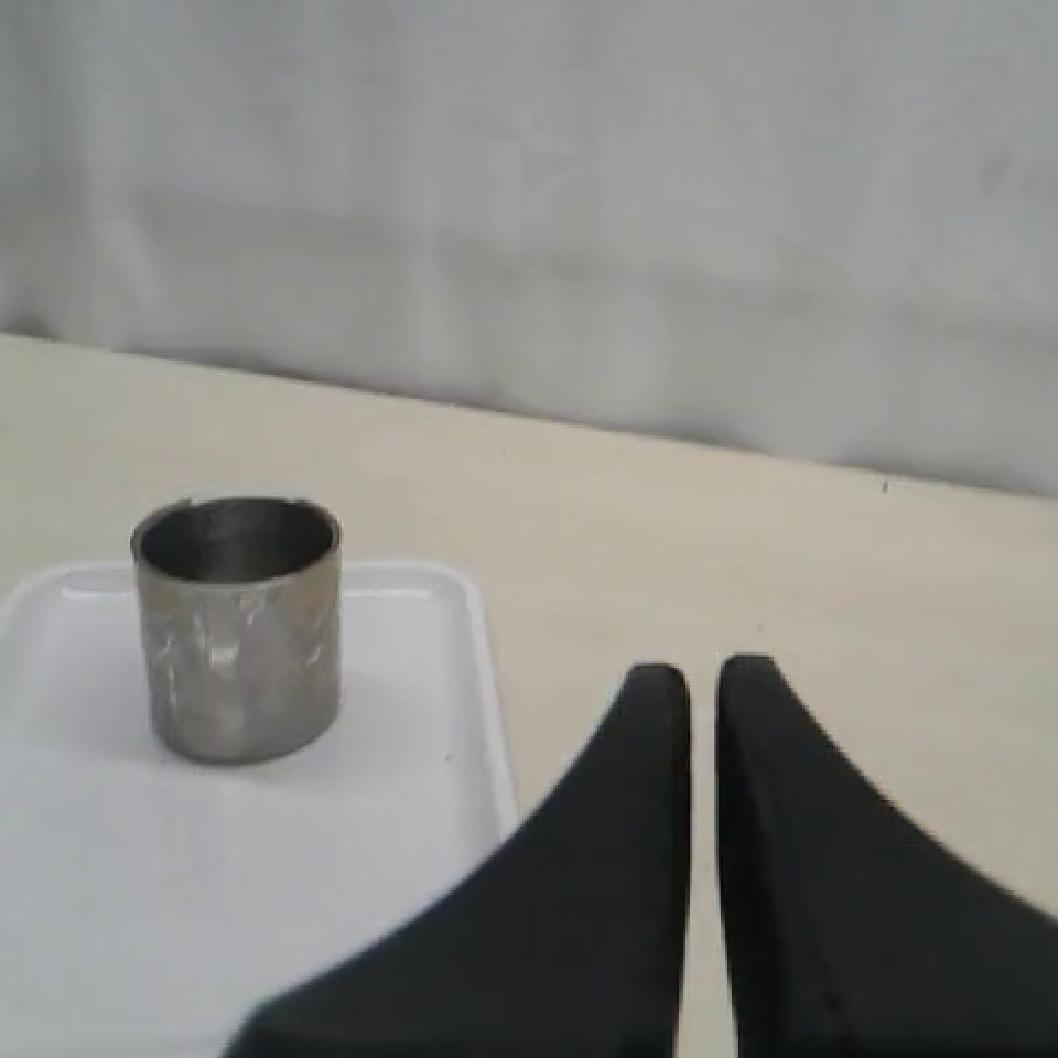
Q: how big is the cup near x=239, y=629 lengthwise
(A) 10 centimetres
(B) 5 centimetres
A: (A) 10 centimetres
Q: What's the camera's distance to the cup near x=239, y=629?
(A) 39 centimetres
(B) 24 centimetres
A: (A) 39 centimetres
